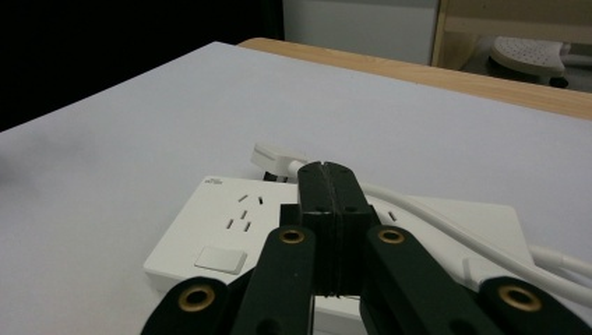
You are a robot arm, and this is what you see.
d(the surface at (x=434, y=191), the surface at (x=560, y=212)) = 8 centimeters
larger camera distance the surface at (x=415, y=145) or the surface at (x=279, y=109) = the surface at (x=279, y=109)
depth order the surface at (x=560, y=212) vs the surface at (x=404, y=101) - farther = the surface at (x=404, y=101)
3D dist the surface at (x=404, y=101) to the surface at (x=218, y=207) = 23 centimeters
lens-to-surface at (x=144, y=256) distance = 22 centimeters
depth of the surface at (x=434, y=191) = 23 centimeters
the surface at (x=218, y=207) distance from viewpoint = 21 centimeters
